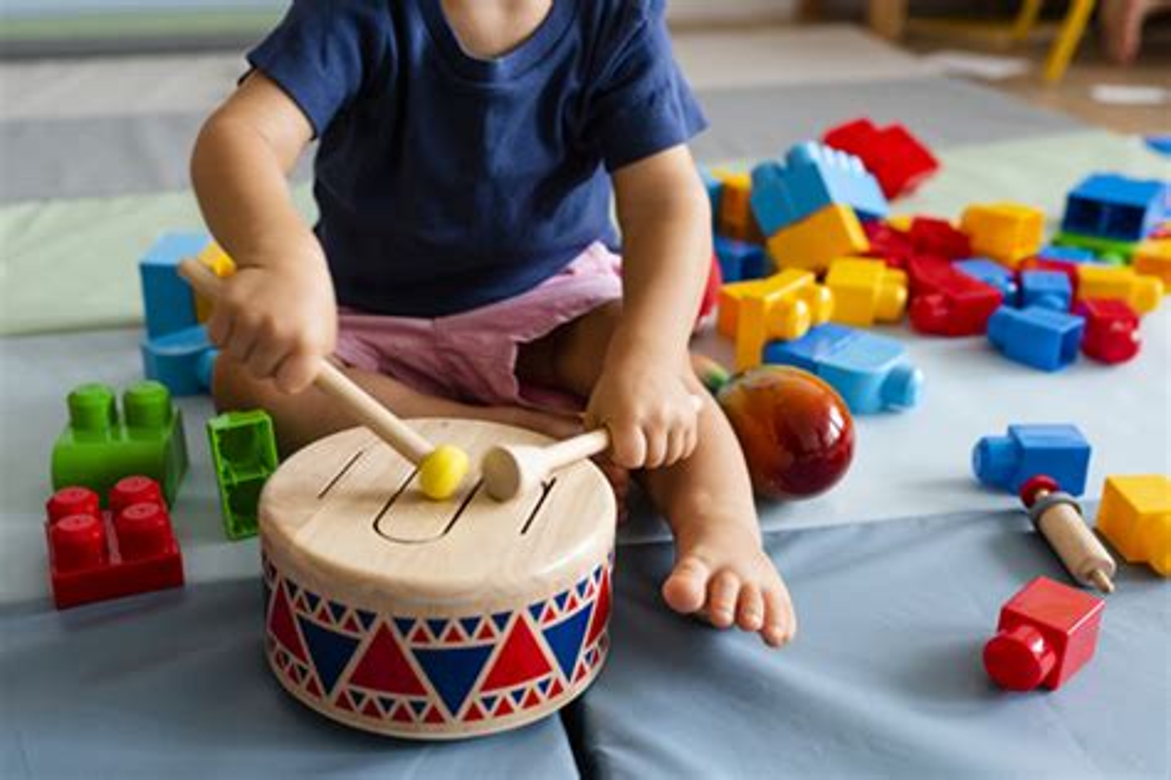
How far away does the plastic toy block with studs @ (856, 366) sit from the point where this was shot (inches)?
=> 47.7 inches
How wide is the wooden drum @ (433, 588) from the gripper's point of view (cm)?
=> 14.9 centimeters
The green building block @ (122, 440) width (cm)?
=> 6.7 centimeters
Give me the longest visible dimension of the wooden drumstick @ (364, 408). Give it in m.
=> 0.157 meters
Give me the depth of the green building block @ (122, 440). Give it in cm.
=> 108.6 centimeters
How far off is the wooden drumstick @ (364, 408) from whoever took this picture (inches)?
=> 36.6 inches
